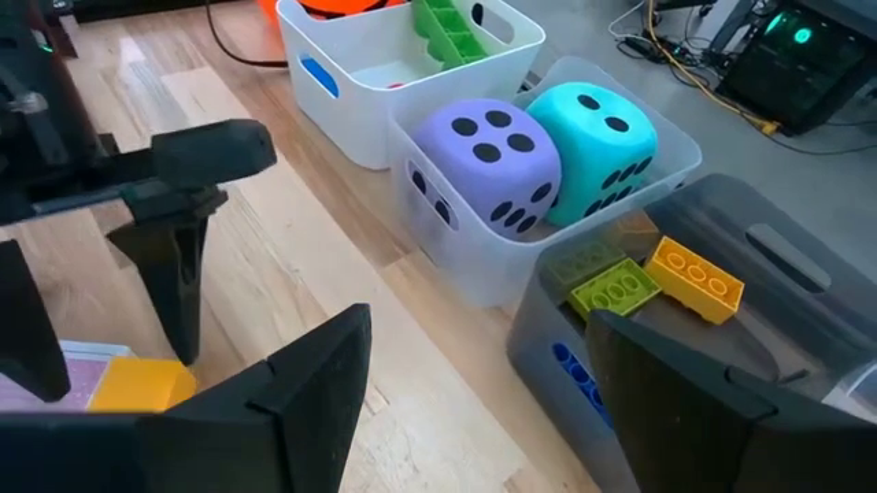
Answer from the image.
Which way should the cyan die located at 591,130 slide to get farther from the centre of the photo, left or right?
right
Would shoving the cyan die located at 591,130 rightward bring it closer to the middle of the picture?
no
